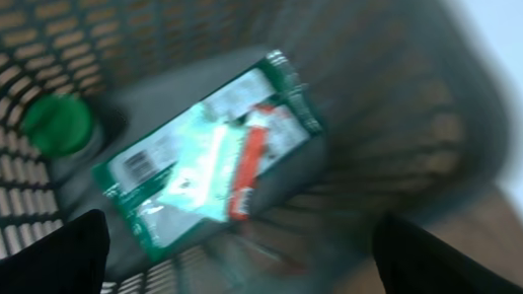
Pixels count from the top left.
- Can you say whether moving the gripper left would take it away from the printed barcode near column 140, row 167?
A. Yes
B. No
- B
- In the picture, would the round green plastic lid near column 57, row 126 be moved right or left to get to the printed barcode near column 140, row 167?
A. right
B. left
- A
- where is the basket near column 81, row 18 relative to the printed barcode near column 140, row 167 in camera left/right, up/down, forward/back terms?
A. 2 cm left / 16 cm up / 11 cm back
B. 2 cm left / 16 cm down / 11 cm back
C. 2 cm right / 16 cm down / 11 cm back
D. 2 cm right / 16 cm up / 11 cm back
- A
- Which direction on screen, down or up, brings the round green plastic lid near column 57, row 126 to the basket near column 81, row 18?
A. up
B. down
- A
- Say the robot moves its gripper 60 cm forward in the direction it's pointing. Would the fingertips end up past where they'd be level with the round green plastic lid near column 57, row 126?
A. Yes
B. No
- A
